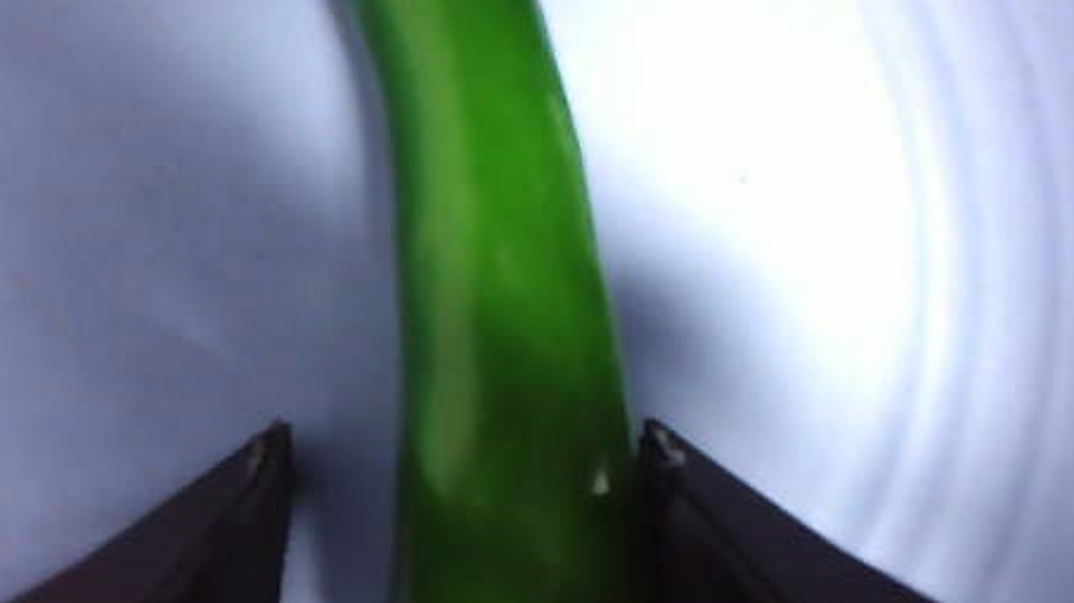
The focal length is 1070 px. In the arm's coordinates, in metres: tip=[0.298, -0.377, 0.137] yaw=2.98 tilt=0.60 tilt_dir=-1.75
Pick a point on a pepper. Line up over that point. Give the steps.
Pepper: at (495, 339)
Where the gripper would land: (464, 459)
Offset right in the picture: about 0.003 m
Offset up in the picture: about 0.012 m
Picture right, in the arm's axes = (cos(yaw), sin(yaw)) = (cos(2.98), sin(2.98)) = (-0.987, 0.161)
Picture up, in the arm's axes = (-sin(yaw), cos(yaw)) = (-0.161, -0.987)
Move = offset right * picture right + offset up * picture up = 0.003 * (-0.987, 0.161) + 0.012 * (-0.161, -0.987) = (-0.005, -0.011) m
Goal = tip + move = (0.298, -0.377) + (-0.005, -0.011) = (0.293, -0.388) m
Length of the move = sqrt((-0.005)^2 + (-0.011)^2) = 0.012 m
Lined up to begin with (within 0.02 m)? 0.012 < 0.02, so yes
